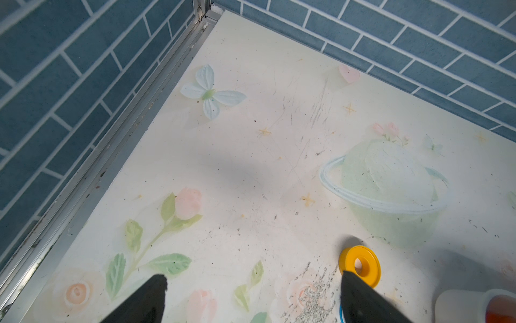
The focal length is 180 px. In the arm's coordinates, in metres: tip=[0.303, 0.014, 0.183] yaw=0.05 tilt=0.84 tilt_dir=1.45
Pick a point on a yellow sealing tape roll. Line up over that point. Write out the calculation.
Yellow sealing tape roll: pixel (361, 252)
Spot straight below the gripper: (229, 256)
Error right in the picture ≈ 0.197 m
Error up in the picture ≈ 0.003 m
Picture right, in the arm's axes = (cos(yaw), sin(yaw)) = (cos(0.05), sin(0.05)) = (0.999, 0.050)
Picture up, in the arm's axes = (-sin(yaw), cos(yaw)) = (-0.050, 0.999)
Move = error right × picture right + error up × picture up = 0.197 × (0.999, 0.050) + 0.003 × (-0.050, 0.999) = (0.197, 0.013) m
New position = tip + move = (0.303, 0.014) + (0.197, 0.013) = (0.500, 0.027) m
Length of the move = √(0.197² + 0.013²) = 0.197 m
Lined up before the move (within 0.02 m)? 0.197 ≥ 0.02, so no
